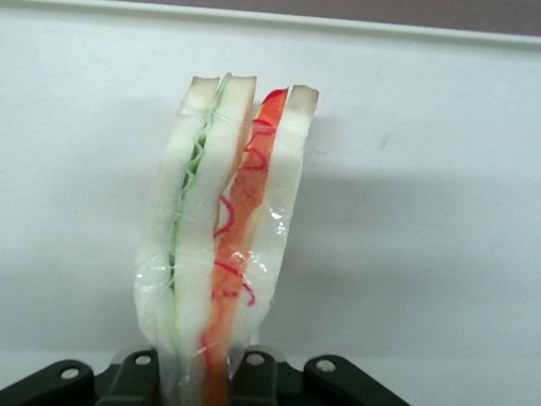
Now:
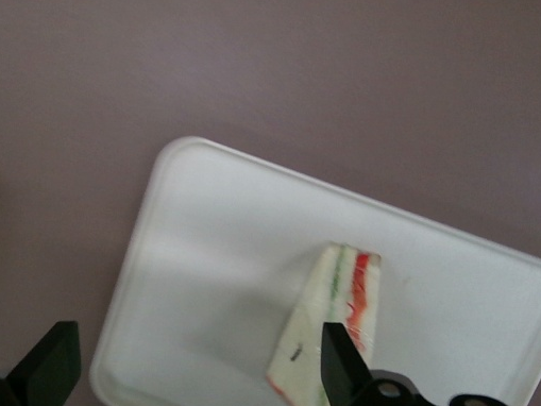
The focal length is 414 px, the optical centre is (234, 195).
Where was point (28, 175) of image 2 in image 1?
out of view
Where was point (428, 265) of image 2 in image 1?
[413, 109]
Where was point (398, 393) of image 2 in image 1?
on the gripper
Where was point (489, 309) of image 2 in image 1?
[525, 154]
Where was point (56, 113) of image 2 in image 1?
out of view
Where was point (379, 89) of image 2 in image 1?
out of view
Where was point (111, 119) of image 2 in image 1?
out of view
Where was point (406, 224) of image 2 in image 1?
[361, 52]
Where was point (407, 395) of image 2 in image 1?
on the gripper
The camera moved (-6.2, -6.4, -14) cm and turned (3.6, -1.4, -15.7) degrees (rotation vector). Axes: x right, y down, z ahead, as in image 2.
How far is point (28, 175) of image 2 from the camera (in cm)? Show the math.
In image 1: out of view, so can't triangulate
Depth by eye ≈ 36.7 cm
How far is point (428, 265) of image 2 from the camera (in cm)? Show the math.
In image 1: (413, 109)
Lens distortion: small
Without the rotation = (413, 109) rotated by (-3.6, 1.4, 15.7) degrees = (437, 188)
Shift in y = 188 − 265 = -77 px
Pixels from centre = 188 − 195 = -7 px
Depth = (focal length × move down − pixels from centre × move ahead) ÷ shift = (414 × (-6.4) − (-7) × (-14)) ÷ (-77) = (-2649.6 − 98) ÷ (-77) = -2747.6 ÷ (-77) = 35.7 cm
